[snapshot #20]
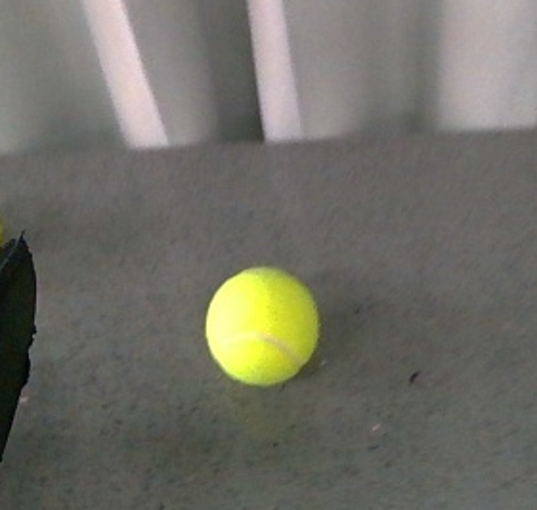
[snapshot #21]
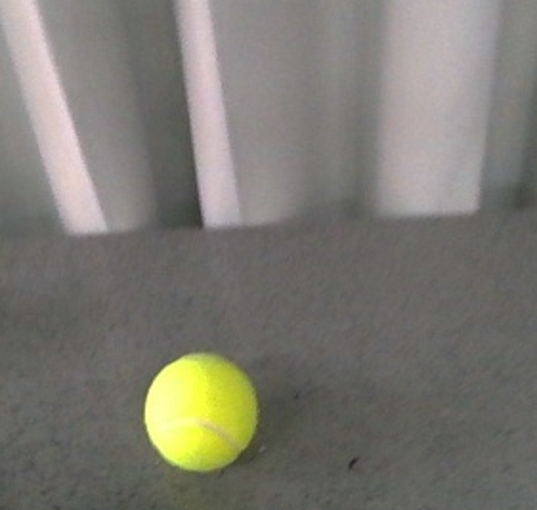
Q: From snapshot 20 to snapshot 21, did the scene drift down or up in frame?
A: down
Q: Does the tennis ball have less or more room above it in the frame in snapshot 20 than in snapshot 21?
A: less
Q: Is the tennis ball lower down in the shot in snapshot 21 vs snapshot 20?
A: yes
